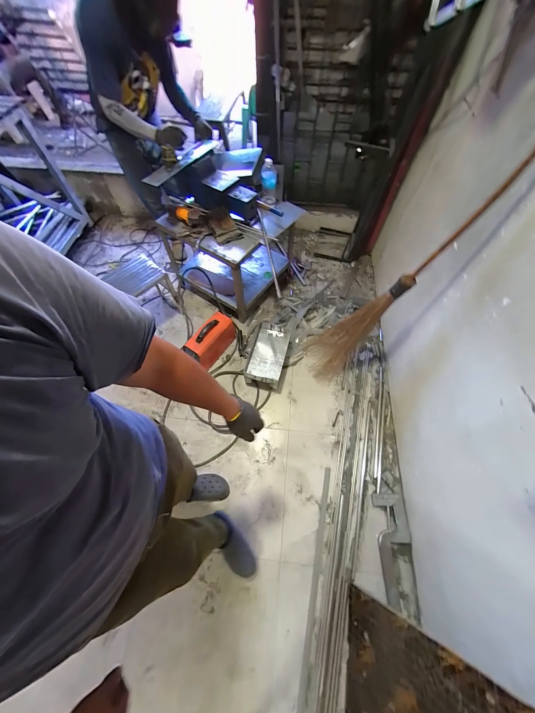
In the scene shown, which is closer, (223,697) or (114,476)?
(114,476)

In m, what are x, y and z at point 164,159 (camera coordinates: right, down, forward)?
(-0.511, -0.977, 1.254)

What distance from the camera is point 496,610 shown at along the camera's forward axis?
2.773ft

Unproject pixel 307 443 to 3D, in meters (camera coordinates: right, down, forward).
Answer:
(0.229, 0.492, 1.440)

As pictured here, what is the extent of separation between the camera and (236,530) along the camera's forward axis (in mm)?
1235

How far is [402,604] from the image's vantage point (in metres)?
1.097

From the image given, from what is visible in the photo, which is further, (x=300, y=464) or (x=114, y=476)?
(x=300, y=464)

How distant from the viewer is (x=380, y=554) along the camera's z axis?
48.21 inches

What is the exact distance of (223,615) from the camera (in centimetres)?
107.5

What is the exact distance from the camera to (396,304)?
5.063 ft

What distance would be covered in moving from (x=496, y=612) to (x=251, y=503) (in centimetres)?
96.1

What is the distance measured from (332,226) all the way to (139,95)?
4.817 ft

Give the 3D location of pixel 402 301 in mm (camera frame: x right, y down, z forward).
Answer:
(794, -327, 1495)

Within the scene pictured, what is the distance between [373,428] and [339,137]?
1.833 m

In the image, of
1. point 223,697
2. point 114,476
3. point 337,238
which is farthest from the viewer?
point 337,238

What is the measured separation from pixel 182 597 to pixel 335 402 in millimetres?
1168

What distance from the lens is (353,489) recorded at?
1.305 meters

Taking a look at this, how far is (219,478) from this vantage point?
1.311 metres

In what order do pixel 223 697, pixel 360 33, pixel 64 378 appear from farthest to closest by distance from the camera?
pixel 360 33, pixel 223 697, pixel 64 378

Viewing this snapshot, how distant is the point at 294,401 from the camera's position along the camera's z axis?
153.8 centimetres

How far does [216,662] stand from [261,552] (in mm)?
394

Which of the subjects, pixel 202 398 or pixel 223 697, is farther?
pixel 223 697

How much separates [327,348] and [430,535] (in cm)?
103.3
